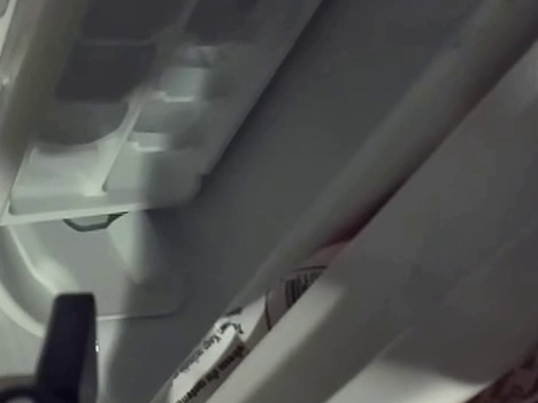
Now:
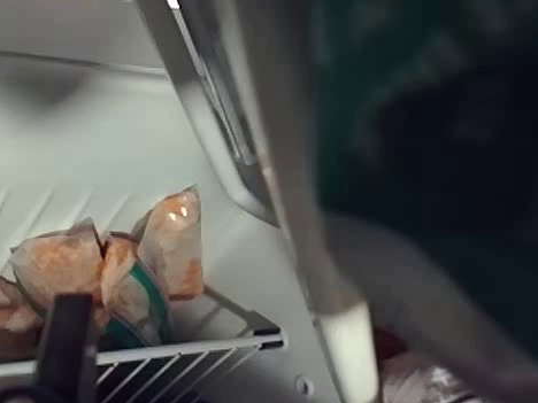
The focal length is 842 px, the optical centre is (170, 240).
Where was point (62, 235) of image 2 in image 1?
out of view
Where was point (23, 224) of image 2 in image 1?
out of view
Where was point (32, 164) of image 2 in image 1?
out of view
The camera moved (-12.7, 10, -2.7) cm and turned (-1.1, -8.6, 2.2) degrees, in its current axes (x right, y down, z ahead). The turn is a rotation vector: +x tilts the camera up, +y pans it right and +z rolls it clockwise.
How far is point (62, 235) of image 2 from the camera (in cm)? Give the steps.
Same point in image 1: out of view, so can't triangulate
Estimated depth ≈ 61.1 cm
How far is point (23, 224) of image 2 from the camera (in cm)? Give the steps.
Same point in image 1: out of view, so can't triangulate
Estimated depth ≈ 59.0 cm
